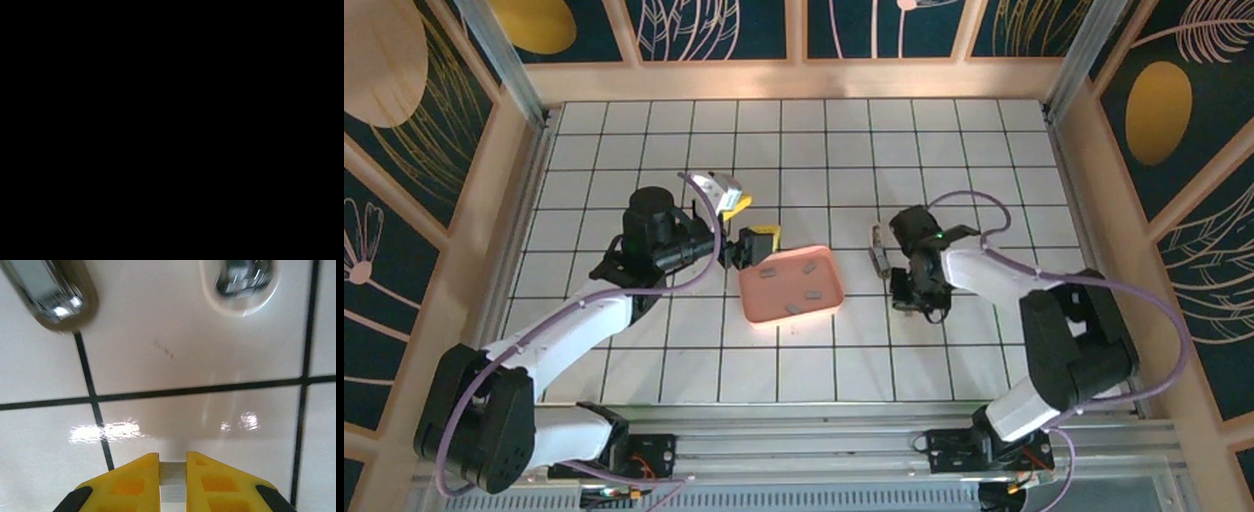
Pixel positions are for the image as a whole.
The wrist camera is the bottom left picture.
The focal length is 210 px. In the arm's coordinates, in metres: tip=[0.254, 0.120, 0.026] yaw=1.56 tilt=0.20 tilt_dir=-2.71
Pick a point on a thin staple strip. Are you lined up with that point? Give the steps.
Thin staple strip: pixel (173, 479)
Going straight down, the gripper lands at: (172, 464)
Error right in the picture ≈ 0.000 m
Error up in the picture ≈ -0.004 m
Picture right, in the arm's axes = (cos(yaw), sin(yaw)) = (cos(1.56), sin(1.56)) = (0.011, 1.000)
Picture up, in the arm's axes = (-sin(yaw), cos(yaw)) = (-1.000, 0.011)
Move = error right · picture right + error up · picture up = 0.000 · (0.011, 1.000) + (-0.004) · (-1.000, 0.011) = (0.004, 0.000) m
Goal = tip + move = (0.254, 0.120) + (0.004, 0.000) = (0.258, 0.120) m
Length of the move = √(0.004² + 0.000²) = 0.004 m
Lined up (within 0.02 m)? 0.004 < 0.02, so yes
